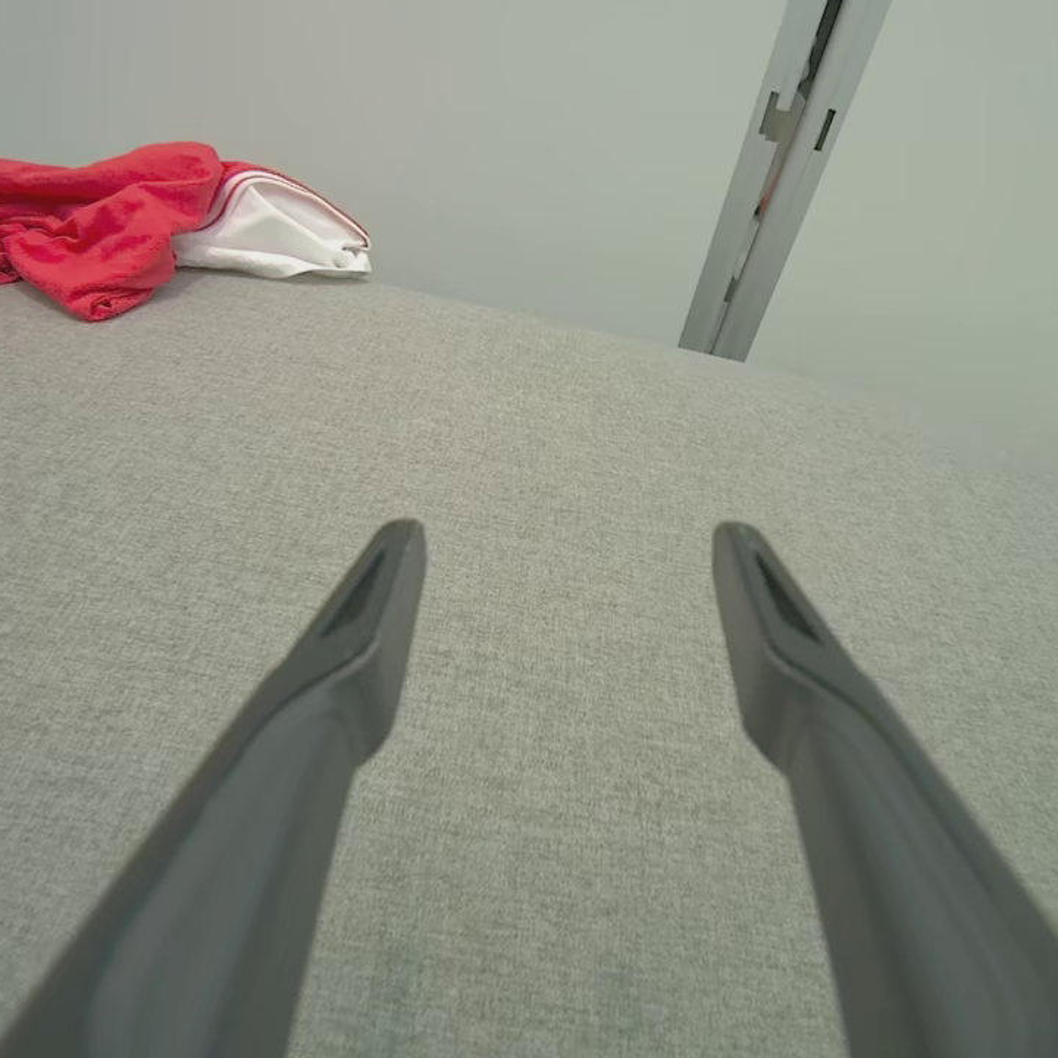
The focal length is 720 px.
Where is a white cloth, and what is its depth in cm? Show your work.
Pixel: (275, 232)
Edges: (268, 277), (283, 175)
Apparent size = √((283 - 268)² + (277 - 175)²) = 103 px
Actual size ≈ 6.3 cm
Depth = focal length × actual size / apparent size = 720 × 6.3 / 103 = 44.0 cm
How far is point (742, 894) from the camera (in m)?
0.178
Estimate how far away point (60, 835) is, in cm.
15.7
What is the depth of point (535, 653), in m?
0.220
